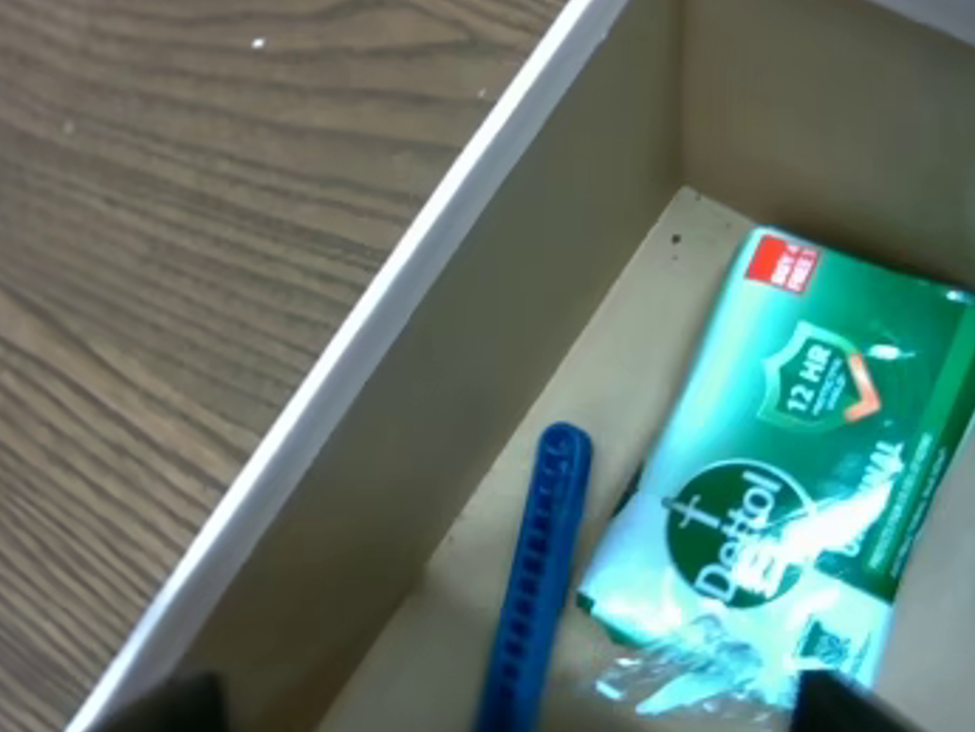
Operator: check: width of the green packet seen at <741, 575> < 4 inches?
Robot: yes
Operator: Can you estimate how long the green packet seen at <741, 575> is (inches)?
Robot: ~3.6 inches
